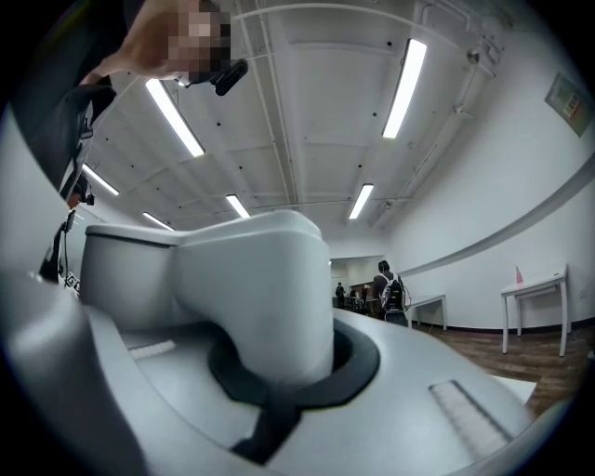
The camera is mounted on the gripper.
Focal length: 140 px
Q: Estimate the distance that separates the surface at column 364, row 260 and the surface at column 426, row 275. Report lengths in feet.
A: About 9.2 ft
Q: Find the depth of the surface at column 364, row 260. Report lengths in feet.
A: About 16.7 ft
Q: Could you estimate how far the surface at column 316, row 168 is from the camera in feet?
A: About 8.2 ft
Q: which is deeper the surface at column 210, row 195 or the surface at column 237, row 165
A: The surface at column 210, row 195
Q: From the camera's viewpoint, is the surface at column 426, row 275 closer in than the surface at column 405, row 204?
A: Yes
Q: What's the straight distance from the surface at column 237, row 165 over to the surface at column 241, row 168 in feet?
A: About 0.3 ft
